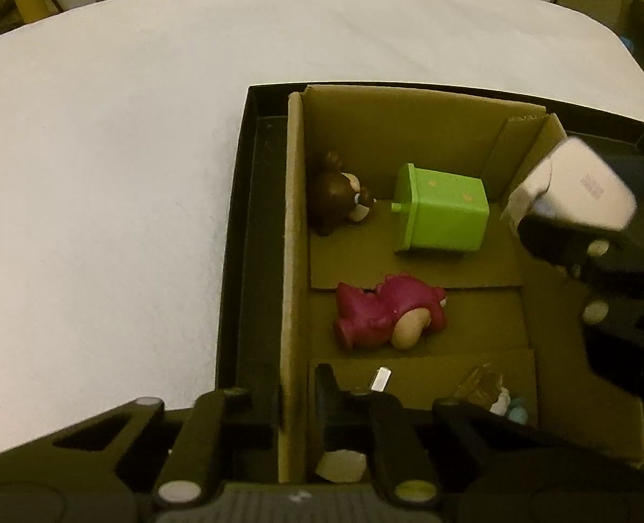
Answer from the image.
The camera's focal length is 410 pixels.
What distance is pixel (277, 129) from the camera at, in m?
I'd say 0.31 m.
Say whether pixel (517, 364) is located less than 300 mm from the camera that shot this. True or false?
true
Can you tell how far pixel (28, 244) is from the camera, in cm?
Somewhere near 26 cm.
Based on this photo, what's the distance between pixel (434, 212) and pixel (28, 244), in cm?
Roughly 30 cm in a straight line.
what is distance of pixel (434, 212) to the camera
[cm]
21 cm or so.
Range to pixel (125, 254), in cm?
About 26 cm from the camera.
